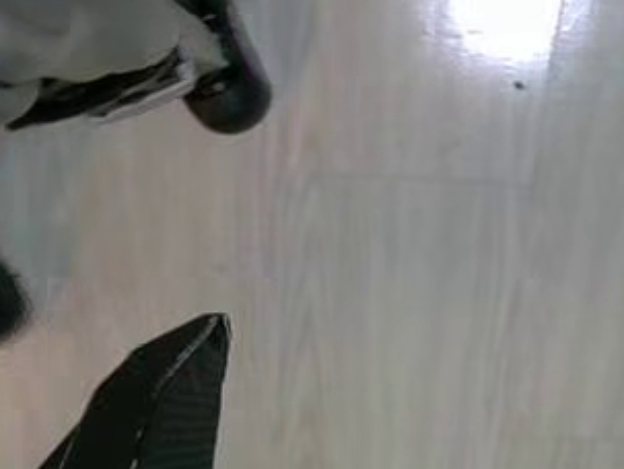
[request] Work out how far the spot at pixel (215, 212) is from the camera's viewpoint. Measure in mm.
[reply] ~620 millimeters.
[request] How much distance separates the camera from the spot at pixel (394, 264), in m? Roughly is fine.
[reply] ~0.63 meters.
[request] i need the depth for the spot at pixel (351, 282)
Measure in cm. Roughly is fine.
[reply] ~63 centimeters.
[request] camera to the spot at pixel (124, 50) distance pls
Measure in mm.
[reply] ~306 millimeters.
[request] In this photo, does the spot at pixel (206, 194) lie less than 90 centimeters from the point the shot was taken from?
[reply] Yes.
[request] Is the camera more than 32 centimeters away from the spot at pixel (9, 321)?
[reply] Yes.
